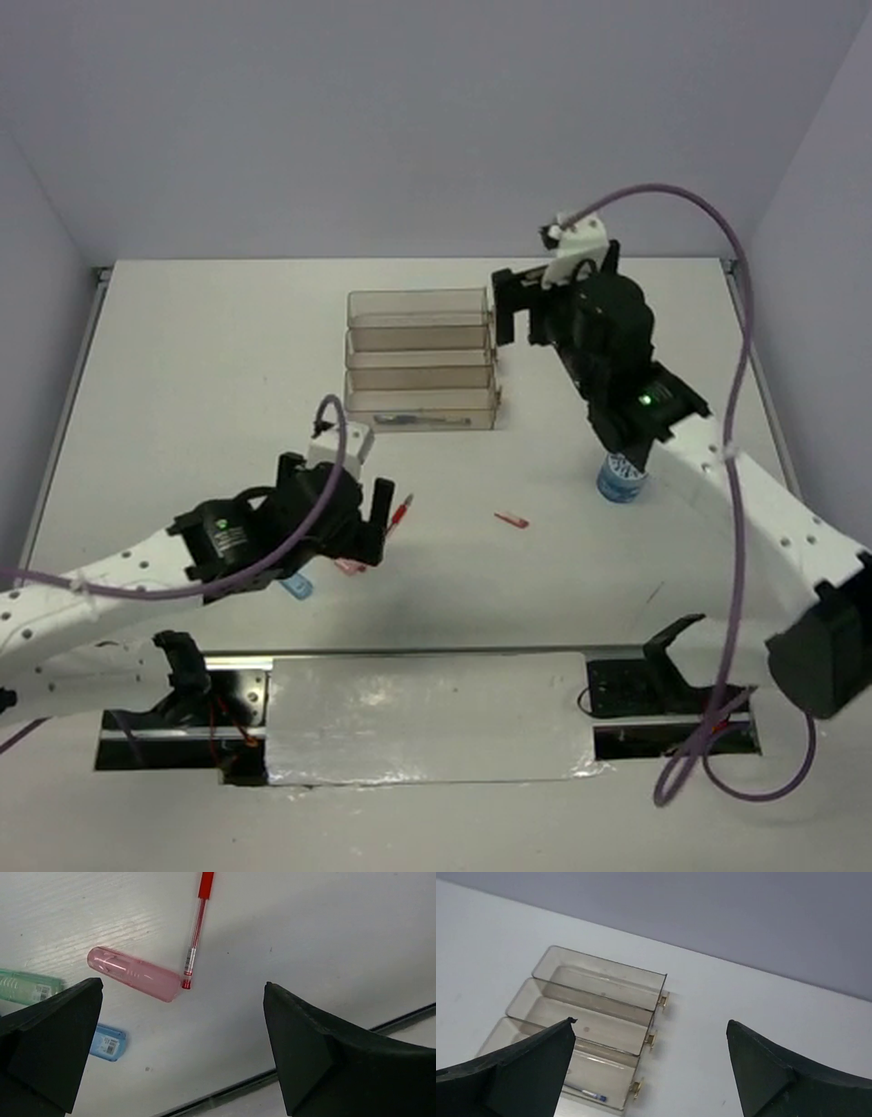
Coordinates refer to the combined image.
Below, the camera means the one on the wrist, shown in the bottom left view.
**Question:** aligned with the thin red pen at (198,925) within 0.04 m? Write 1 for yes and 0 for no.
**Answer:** 0

